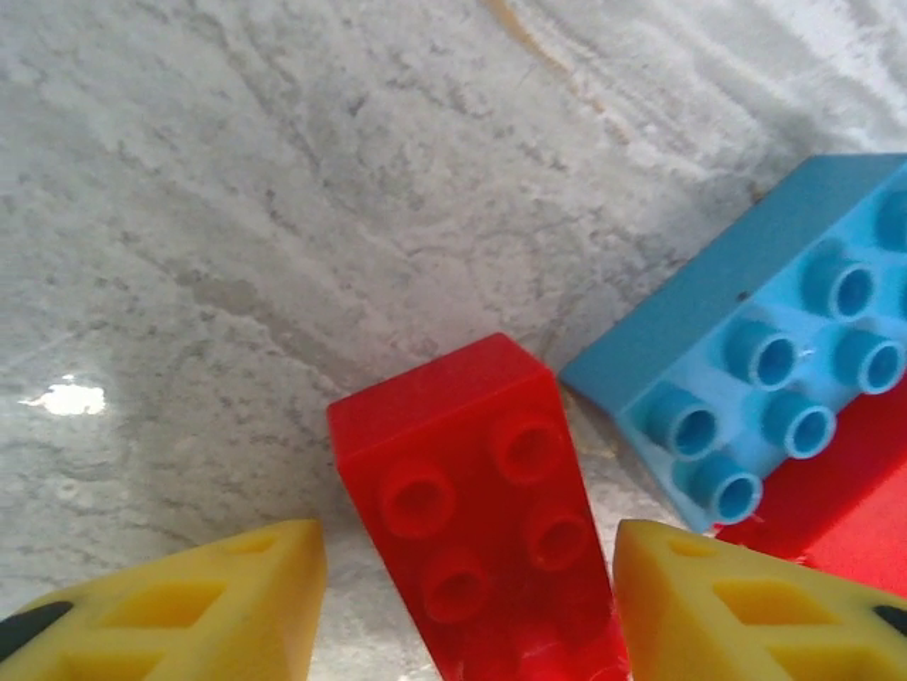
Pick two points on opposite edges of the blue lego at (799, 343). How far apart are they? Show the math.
Actual size ≈ 3.5 cm
Edges: (713, 242), (848, 401)
Size in the image = √((848 − 713)² + (401 − 242)²) = 209 px
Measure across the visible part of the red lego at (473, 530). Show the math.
Actual size ≈ 3.0 cm
Edges: (381, 556), (585, 499)
Size in the image = √((585 − 381)² + (556 − 499)²) = 212 px
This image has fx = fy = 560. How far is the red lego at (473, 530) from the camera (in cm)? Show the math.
Distance = focal length × actual size / size in the image = 560 × 3.0 / 212 = 7.9 cm
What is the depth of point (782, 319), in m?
0.085
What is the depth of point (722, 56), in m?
0.090
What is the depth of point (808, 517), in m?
0.086
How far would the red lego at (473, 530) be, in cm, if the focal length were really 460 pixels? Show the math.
Distance = focal length × actual size / size in the image = 460 × 3.0 / 212 = 6.5 cm
